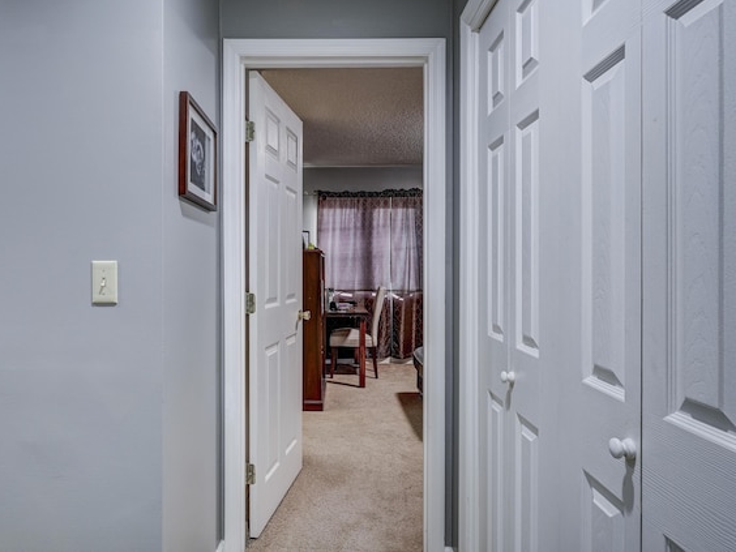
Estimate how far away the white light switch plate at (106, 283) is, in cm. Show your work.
Edges: (104, 260), (104, 305)
Real span ≈ 12.7 cm
Apparent span = 305 − 260 = 45 px
Focal length ≈ 480 px
Distance from the camera = focal length × real span / apparent span = 480 × 12.7 / 45 = 135.5 cm
